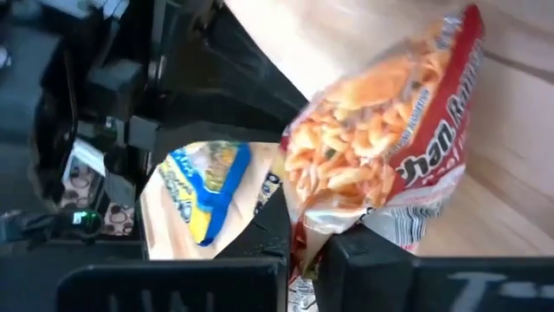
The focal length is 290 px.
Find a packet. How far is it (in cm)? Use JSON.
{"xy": [374, 139], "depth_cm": 8.4}
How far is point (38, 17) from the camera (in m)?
0.08
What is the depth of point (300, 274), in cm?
8.0
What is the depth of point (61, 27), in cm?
8.7
